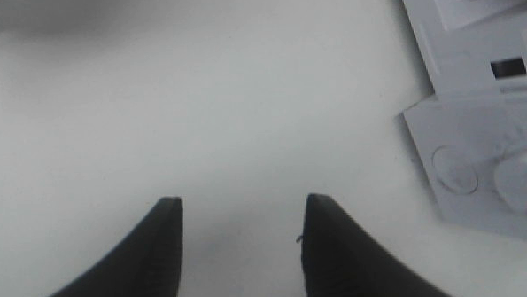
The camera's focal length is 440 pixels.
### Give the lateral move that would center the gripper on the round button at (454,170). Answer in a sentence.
To be in line with the round button at (454,170), the fingertips should slide 14.7 cm right.

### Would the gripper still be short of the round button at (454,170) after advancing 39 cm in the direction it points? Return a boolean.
false

